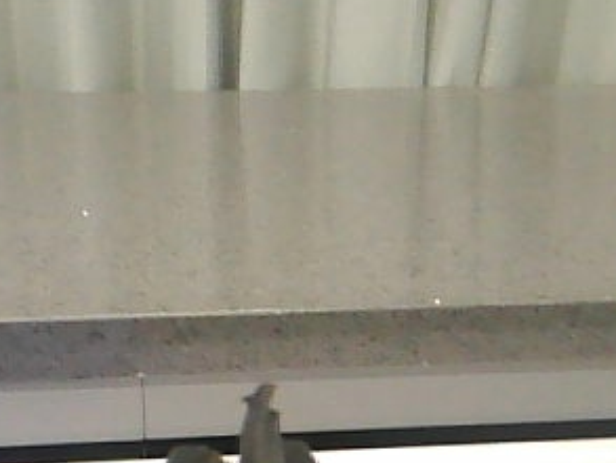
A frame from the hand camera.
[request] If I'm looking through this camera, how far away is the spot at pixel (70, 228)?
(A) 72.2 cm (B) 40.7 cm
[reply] (A)
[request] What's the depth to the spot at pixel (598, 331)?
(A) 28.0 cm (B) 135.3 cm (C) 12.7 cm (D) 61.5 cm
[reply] (D)
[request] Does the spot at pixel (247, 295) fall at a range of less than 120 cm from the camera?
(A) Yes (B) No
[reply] (A)
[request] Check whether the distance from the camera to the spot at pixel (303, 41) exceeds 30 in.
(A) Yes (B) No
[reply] (A)
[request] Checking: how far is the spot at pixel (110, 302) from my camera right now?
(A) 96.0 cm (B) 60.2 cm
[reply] (B)
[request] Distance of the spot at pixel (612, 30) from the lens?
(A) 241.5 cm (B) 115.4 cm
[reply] (B)
